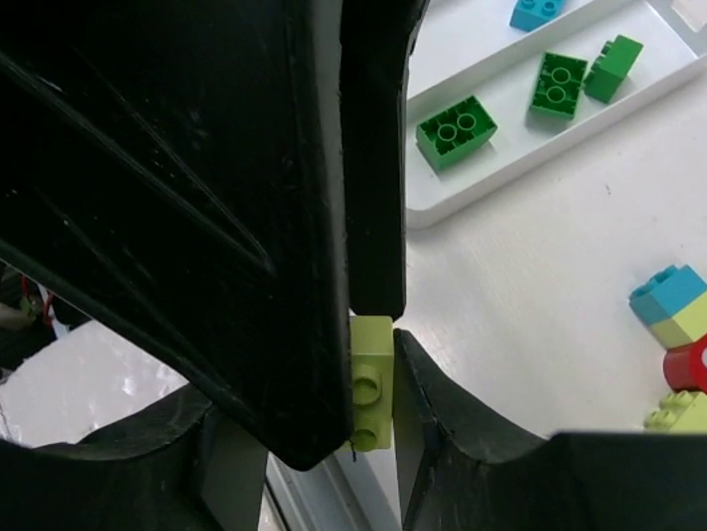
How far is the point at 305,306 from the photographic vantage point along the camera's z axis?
0.264ft

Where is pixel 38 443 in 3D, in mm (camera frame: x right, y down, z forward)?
(-218, 123, 356)

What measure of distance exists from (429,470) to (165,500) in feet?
0.108

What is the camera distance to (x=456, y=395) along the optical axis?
95 mm

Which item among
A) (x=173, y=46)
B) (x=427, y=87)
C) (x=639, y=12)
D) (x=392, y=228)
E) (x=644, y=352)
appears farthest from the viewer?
(x=639, y=12)

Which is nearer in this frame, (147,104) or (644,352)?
(147,104)

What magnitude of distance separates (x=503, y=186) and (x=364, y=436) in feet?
0.927

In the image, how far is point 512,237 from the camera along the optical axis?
36.9 cm

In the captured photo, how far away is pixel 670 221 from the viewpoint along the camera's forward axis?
0.362 meters

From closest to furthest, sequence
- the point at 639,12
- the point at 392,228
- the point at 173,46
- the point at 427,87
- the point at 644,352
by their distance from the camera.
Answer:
the point at 173,46 < the point at 392,228 < the point at 644,352 < the point at 427,87 < the point at 639,12

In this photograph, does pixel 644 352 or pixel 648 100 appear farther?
pixel 648 100

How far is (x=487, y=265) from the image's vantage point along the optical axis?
0.365 m

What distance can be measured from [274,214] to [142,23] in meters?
0.031

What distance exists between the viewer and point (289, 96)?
0.071 meters

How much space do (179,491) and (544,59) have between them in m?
0.395

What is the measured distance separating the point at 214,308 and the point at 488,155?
335 millimetres

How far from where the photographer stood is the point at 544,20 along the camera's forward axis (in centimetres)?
39.3

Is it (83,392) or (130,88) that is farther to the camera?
(83,392)

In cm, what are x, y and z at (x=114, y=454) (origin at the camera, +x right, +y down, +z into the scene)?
(-2.8, 2.2, 6.1)

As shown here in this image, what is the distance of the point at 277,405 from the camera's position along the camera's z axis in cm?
8.7

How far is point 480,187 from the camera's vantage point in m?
0.360

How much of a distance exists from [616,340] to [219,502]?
325mm

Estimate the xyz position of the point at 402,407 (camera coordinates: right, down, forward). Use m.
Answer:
(0.010, 0.030, 0.111)
